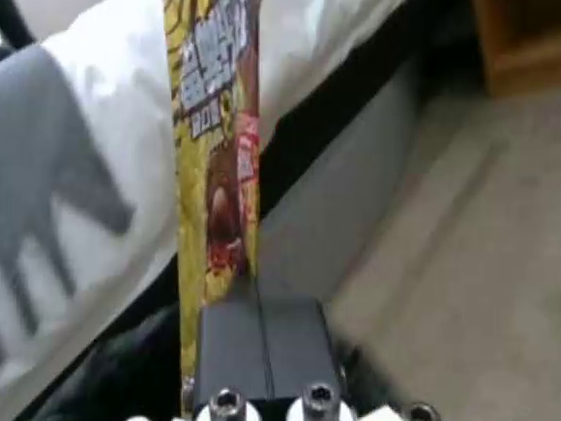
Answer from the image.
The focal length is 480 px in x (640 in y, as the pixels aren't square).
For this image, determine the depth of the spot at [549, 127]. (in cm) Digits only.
111.4
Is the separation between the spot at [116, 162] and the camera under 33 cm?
No
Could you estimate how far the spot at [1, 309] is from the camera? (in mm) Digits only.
510
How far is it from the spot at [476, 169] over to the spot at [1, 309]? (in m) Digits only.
0.965
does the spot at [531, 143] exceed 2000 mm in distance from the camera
No
